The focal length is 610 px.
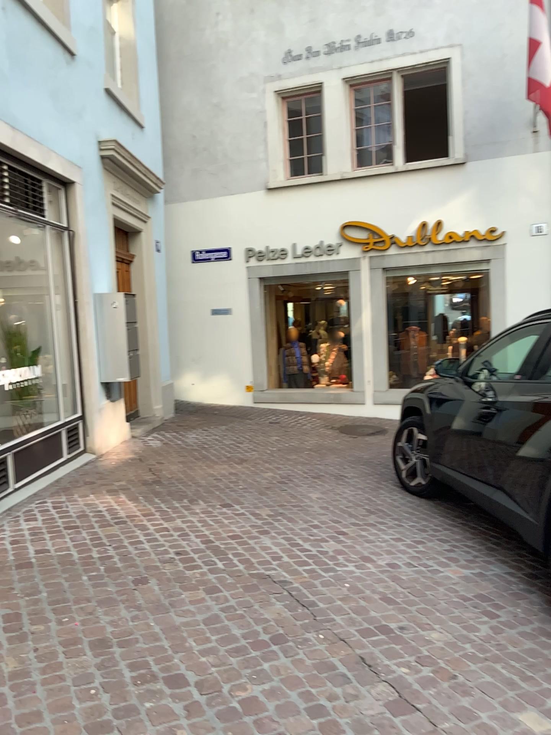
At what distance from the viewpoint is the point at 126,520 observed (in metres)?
4.17

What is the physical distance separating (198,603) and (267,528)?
1227 mm

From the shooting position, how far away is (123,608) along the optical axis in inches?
114

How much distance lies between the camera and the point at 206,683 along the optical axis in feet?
7.62

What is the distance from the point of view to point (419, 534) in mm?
4242

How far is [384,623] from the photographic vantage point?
2893 mm

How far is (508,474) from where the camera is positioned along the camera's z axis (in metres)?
3.77

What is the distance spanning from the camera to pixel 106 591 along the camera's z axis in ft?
10.0

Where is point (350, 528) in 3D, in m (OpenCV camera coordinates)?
(0.52, 1.14, 4.27)

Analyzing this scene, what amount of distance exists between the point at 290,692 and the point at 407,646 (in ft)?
2.17

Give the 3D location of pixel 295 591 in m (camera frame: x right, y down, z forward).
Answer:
(0.10, 1.18, 3.18)

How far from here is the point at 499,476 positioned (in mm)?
3848

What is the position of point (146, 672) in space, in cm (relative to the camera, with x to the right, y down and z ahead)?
(-51, 120, 238)

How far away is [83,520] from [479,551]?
2.65m

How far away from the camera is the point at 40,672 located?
2.37 metres
